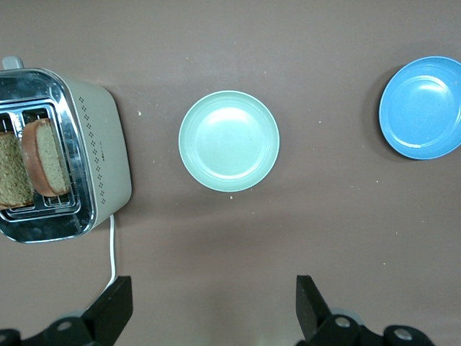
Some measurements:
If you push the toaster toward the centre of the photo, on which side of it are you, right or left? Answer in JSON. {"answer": "left"}
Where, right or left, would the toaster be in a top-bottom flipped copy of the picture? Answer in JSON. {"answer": "left"}
